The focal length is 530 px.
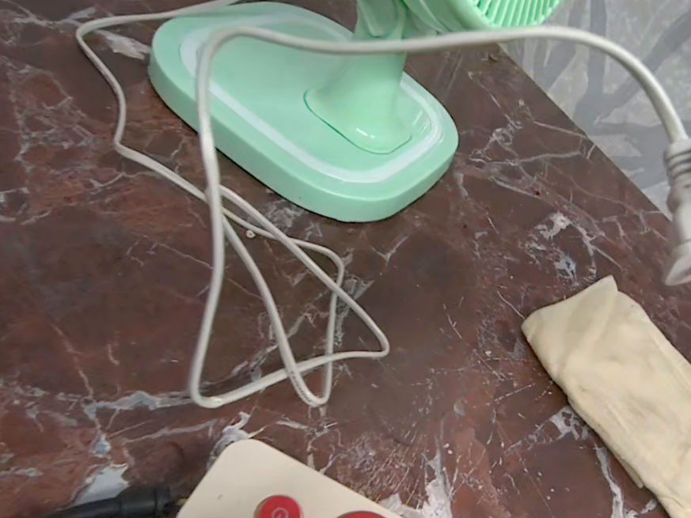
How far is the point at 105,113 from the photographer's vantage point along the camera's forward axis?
0.37 m

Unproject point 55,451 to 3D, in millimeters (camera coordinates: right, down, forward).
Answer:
(-107, 71, 233)

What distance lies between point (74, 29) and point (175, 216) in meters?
0.16

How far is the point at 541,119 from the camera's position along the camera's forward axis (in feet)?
1.92

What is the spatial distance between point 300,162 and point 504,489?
0.737 ft

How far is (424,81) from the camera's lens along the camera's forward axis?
0.54 meters

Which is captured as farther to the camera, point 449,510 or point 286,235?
point 286,235

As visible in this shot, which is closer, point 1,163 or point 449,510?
point 449,510

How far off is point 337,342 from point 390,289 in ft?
0.18

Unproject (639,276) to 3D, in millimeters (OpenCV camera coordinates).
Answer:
(269, 12, 442)

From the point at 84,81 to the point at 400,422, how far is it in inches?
10.72

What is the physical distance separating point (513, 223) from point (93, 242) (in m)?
0.29

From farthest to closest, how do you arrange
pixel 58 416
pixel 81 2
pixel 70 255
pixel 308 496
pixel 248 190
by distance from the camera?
pixel 81 2, pixel 248 190, pixel 70 255, pixel 58 416, pixel 308 496

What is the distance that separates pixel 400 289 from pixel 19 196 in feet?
0.64

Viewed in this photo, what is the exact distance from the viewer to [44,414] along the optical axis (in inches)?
9.56

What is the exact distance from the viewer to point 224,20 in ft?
1.44

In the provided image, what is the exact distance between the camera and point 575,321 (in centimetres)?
35.8

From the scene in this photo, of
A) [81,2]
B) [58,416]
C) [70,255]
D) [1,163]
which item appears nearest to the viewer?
[58,416]

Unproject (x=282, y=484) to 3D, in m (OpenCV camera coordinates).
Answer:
(-0.023, 0.083, 0.213)

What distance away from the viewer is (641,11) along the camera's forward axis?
590mm

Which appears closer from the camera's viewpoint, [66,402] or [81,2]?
[66,402]

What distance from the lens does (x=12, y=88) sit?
0.36 m

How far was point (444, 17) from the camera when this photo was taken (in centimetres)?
28.1
